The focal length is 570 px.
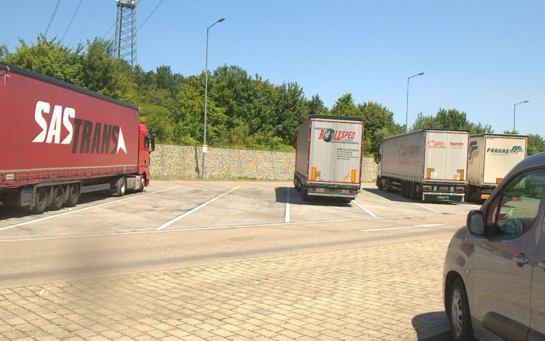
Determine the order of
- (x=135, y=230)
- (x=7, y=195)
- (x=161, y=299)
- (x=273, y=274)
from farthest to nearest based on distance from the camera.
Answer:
1. (x=7, y=195)
2. (x=135, y=230)
3. (x=273, y=274)
4. (x=161, y=299)

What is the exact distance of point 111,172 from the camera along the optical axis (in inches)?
958

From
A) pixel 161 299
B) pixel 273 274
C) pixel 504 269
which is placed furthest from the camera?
pixel 273 274

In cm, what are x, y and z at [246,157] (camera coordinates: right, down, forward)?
(-238, -111, 5254)

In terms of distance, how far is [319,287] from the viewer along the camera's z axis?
7144 mm

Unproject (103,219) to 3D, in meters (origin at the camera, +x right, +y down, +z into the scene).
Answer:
(-5.01, 1.41, 17.32)

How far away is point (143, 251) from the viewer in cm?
1113

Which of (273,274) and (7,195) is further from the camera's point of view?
(7,195)

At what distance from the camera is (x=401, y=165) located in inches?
1480

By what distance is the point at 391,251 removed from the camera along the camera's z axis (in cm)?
1055

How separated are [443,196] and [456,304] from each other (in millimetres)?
27728

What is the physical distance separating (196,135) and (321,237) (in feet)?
127

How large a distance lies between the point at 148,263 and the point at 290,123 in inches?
1991

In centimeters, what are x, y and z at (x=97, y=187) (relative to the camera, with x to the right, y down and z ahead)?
(-767, 72, 2551)

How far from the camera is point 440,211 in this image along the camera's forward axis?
26400 millimetres

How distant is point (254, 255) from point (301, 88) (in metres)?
53.5

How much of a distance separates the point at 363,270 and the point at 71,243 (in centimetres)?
683

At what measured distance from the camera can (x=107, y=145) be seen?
23.7 m

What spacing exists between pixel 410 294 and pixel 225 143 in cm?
4861

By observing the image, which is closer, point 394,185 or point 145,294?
point 145,294

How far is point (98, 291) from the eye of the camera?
677 cm

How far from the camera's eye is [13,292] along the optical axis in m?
6.47

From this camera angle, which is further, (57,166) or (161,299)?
(57,166)
